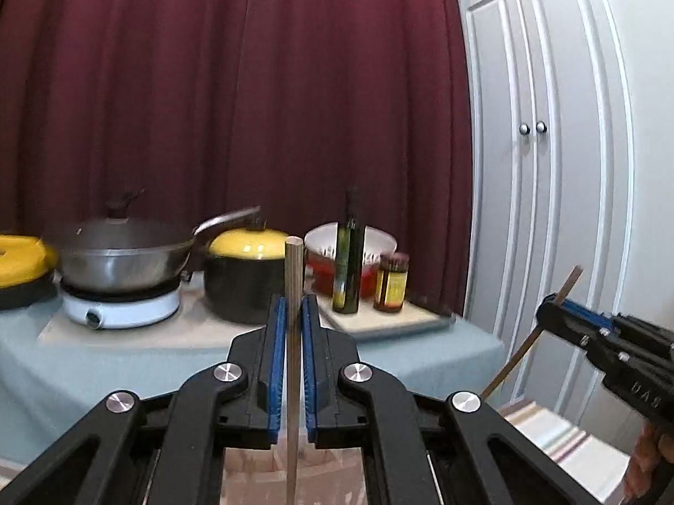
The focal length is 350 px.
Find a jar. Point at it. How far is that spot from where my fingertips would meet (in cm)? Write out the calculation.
Where the fingertips would meet: at (293, 310), depth ≈ 13.1 cm
Jar: at (395, 264), depth ≈ 71.1 cm
Ahead = object depth − fingertip depth = 71.1 − 13.1 = 58.0 cm
Right of the fingertips ≈ 21.5 cm
Down from the fingertips ≈ 5.9 cm
Total distance = √(ahead² + right² + down²) = √(58.0² + 21.5² + 5.9²) = 62.1 cm
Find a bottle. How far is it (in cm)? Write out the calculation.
Position in the image: (351, 231)
Opposite edges: (344, 312), (354, 187)
Apparent size = √((354 − 344)² + (312 − 187)²) = 125 px
Physical size ≈ 26.4 cm
Depth = focal length × physical size / apparent size = 350 × 26.4 / 125 = 73.9 cm
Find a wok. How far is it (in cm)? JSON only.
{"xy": [114, 254], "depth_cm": 50.4}
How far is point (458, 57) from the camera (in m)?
0.968
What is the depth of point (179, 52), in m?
0.897
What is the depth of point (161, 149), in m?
0.931
